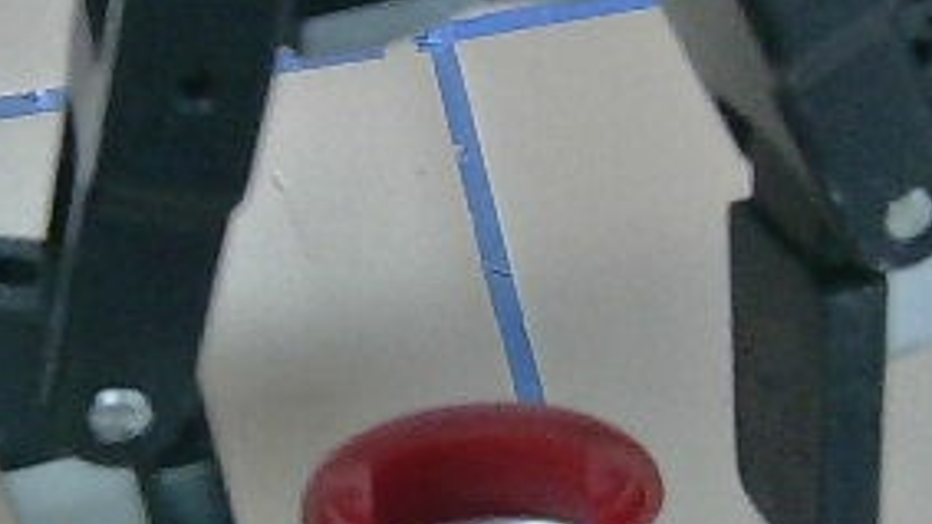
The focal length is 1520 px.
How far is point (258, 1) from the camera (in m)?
0.124
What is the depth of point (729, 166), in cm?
58.1
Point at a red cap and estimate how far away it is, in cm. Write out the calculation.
Pixel: (459, 463)
Edge pixels: (308, 488), (654, 467)
Span in pixels = sqrt((654 - 308)**2 + (488 - 467)**2) = 347 px
Actual span ~ 4.0 cm
Distance from the camera = focal length * actual span / span in pixels = 1520 * 4.0 / 347 = 17.5 cm
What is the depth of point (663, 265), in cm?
56.7
